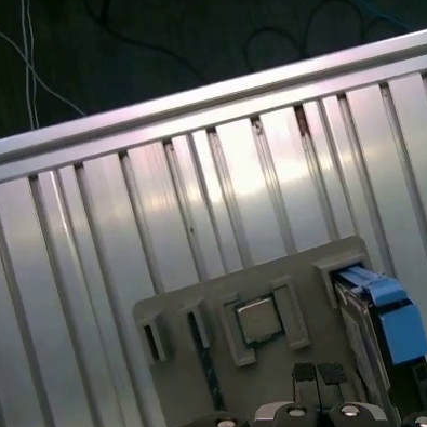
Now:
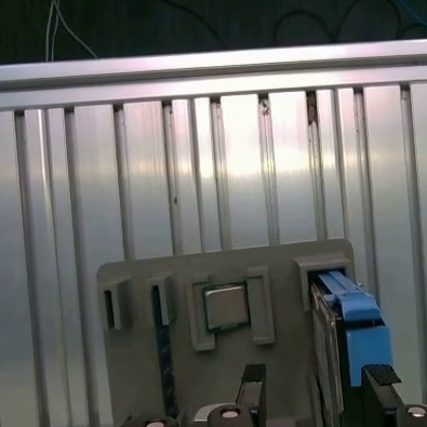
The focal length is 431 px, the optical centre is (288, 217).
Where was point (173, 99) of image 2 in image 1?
[172, 138]
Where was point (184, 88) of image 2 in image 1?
[180, 125]
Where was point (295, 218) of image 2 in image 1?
[306, 225]
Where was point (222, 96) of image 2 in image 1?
[217, 126]
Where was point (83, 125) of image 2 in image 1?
[94, 177]
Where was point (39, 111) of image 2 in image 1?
[51, 172]
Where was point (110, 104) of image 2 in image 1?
[115, 153]
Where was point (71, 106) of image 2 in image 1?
[80, 162]
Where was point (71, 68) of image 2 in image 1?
[73, 127]
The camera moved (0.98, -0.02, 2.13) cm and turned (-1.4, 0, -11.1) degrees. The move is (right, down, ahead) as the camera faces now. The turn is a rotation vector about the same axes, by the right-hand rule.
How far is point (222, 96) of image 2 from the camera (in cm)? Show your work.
Same point in image 1: (217, 126)
Lens distortion: small
With the camera's turn undone = (217, 126) rotated by (1.4, 0, 11.1) degrees = (237, 103)
Shift in x = 237 - 222 = 15 px
Pixels from centre = 237 - 288 = -51 px
Depth = (focal length * move right - pixels from centre * move ahead) / shift = (431 * 0.98 - (-51) * 2.13) / 15 = (422.38 - (-108.63)) / 15 = 531.01 / 15 = 35.4 cm
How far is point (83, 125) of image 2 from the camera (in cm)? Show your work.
Same point in image 1: (94, 177)
Lens distortion: small
With the camera's turn undone = (94, 177) rotated by (1.4, 0, 11.1) degrees = (106, 130)
Shift in x = 106 - 83 = 23 px
Pixels from centre = 106 - 288 = -182 px
Depth = (focal length * move right - pixels from centre * move ahead) / shift = (431 * 0.98 - (-182) * 2.13) / 23 = (422.38 - (-387.66)) / 23 = 810.04 / 23 = 35.2 cm
